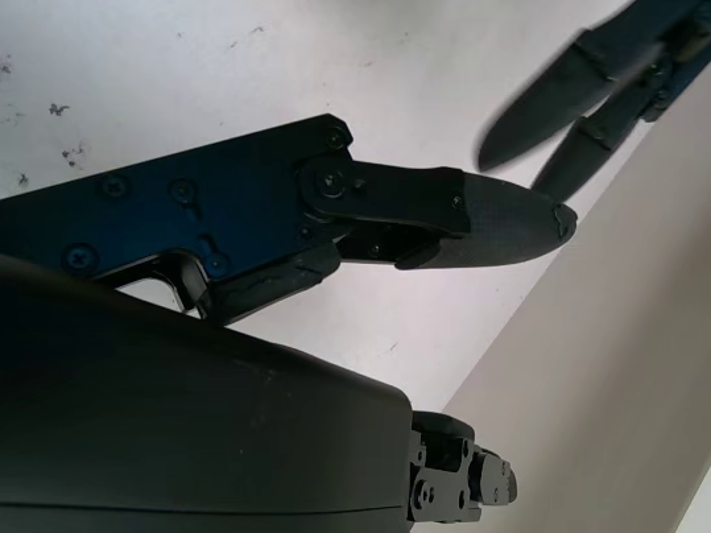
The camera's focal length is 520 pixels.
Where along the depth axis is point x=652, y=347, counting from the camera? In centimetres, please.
It's about 75.4 centimetres away.
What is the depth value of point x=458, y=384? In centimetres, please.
The depth is 68.0 centimetres.
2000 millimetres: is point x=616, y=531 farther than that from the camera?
No
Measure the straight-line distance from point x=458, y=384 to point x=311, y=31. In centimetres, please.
Best guess: 52.1 centimetres.
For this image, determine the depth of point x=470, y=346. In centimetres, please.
About 64.7 centimetres from the camera.
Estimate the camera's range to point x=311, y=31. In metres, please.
Approximately 0.269 metres.
